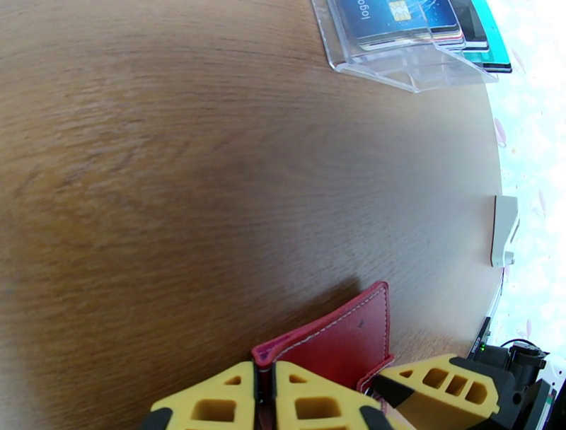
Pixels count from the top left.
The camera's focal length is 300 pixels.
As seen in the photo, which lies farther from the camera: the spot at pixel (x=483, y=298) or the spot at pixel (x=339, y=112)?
spot at pixel (x=483, y=298)
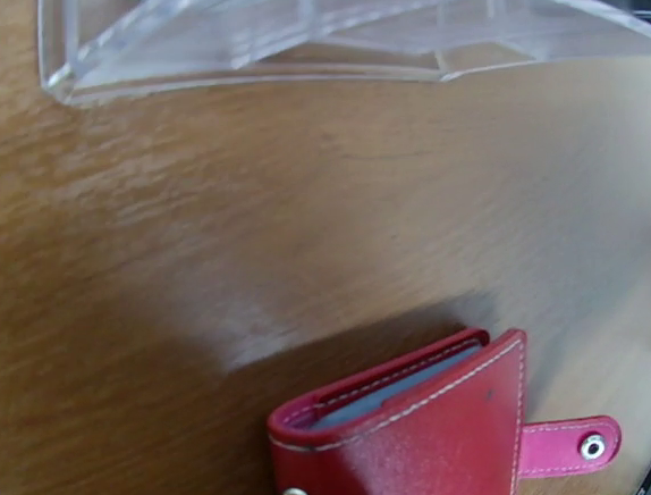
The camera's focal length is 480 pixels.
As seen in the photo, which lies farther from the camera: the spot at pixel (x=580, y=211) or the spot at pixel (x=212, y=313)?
spot at pixel (x=580, y=211)
